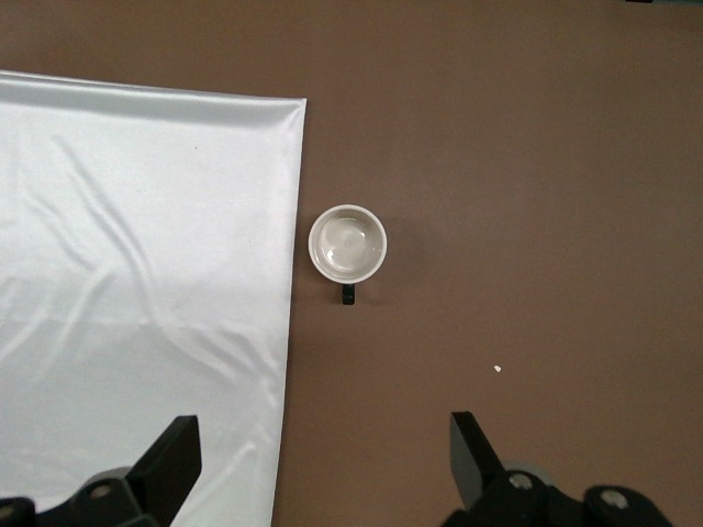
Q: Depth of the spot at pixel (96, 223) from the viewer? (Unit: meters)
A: 0.590 m.
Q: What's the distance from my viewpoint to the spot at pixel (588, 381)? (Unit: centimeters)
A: The depth is 60.8 cm.
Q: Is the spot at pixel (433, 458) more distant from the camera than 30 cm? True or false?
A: True.
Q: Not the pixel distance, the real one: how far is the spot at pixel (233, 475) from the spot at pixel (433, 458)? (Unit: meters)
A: My estimate is 0.291 m.
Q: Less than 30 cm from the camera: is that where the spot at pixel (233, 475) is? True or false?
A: False.
